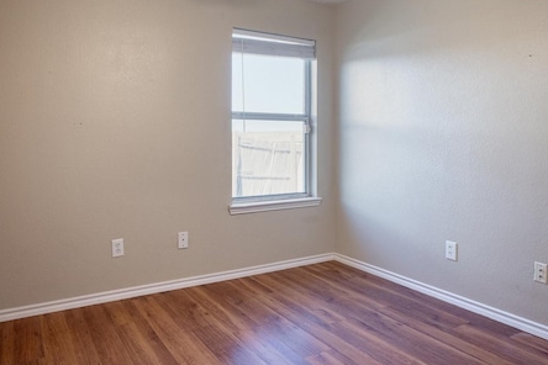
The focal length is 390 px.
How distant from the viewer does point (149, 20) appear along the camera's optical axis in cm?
274

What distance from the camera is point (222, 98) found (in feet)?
10.1

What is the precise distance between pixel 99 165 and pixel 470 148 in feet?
8.16

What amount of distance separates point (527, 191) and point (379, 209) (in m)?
1.14

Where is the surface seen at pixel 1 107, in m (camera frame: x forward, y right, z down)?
(2.34, -1.66, -0.46)

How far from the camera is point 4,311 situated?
2.44 metres

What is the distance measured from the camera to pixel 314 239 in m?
3.68

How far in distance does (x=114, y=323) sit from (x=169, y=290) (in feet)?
1.88

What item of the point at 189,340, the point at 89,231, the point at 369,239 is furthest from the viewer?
the point at 369,239

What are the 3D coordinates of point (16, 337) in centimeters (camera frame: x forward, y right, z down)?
(224, -145, 87)

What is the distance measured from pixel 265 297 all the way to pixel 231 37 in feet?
6.58

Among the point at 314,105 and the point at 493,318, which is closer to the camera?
the point at 493,318

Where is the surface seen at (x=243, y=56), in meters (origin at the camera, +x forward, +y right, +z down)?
(3.19, -0.25, -1.05)

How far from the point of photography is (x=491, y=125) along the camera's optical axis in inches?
98.3

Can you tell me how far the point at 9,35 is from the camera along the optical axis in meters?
2.31

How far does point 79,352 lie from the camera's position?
2.10m

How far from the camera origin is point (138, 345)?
2178 mm

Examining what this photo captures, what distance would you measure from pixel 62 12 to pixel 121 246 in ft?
5.26

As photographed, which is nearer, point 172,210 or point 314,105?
point 172,210

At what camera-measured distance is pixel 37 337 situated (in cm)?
225

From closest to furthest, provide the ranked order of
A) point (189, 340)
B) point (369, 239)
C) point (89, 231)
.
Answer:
point (189, 340)
point (89, 231)
point (369, 239)

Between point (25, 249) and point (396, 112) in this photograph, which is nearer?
point (25, 249)

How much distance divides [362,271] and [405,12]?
83.9 inches
